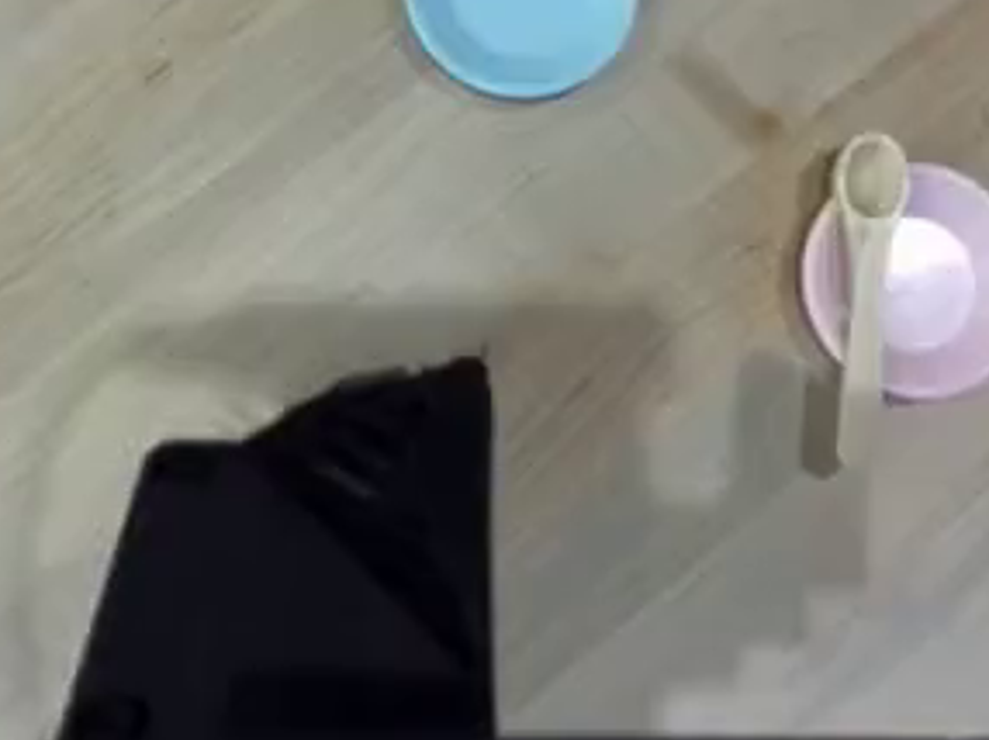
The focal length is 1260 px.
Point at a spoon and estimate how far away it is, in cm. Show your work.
Position in the image: (869, 181)
Edges: (869, 136), (869, 451)
Size in the image = 451 − 136 = 315 px
Physical size ≈ 10.6 cm
Distance from the camera = focal length × physical size / size in the image = 1260 × 10.6 / 315 = 42.4 cm
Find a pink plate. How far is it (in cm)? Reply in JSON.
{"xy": [963, 274], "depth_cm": 42.9}
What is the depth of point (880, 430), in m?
0.425
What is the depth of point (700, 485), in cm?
41.8
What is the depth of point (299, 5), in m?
0.426
